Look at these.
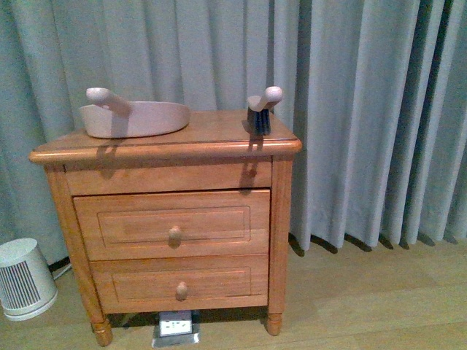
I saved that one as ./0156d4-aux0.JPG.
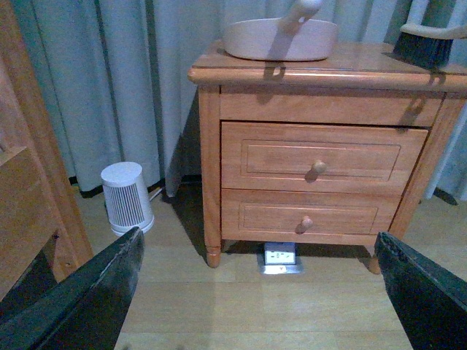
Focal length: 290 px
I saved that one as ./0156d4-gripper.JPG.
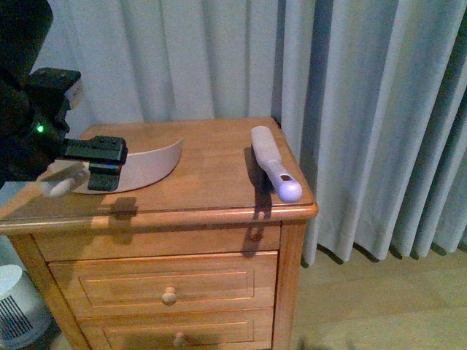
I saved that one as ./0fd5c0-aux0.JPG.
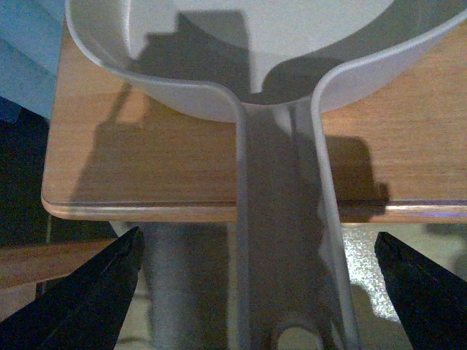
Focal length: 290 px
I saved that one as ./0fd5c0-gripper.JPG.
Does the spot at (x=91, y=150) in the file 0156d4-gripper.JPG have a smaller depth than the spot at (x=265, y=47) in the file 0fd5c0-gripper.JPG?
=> no
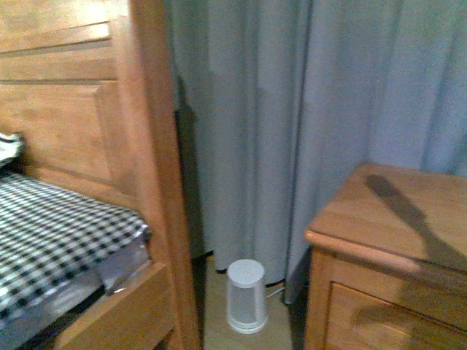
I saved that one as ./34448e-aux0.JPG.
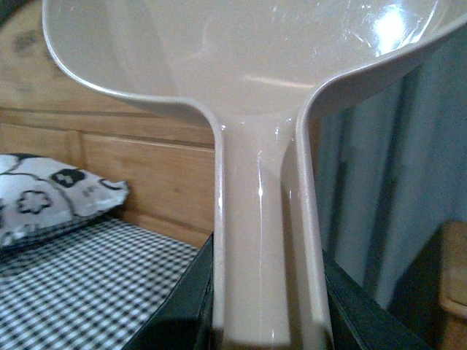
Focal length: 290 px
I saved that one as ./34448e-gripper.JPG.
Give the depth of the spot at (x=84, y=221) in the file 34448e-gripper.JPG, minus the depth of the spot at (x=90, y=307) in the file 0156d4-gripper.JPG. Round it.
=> 67 cm
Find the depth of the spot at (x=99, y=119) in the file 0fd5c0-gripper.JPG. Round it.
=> roughly 19 cm
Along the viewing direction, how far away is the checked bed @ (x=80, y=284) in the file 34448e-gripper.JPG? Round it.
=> roughly 53 cm
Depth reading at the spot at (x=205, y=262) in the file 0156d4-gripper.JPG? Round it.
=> roughly 76 cm
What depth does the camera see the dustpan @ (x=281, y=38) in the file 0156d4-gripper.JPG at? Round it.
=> roughly 49 cm
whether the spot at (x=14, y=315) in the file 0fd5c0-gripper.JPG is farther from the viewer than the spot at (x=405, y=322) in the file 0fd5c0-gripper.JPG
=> no
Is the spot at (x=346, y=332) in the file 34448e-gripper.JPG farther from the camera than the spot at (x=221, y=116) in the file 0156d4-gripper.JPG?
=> no
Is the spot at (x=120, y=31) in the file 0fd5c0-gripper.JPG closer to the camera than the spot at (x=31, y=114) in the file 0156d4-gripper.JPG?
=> yes
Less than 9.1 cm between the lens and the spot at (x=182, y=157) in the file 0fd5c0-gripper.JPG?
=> no
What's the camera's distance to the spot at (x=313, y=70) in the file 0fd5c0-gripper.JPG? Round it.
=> roughly 18 cm
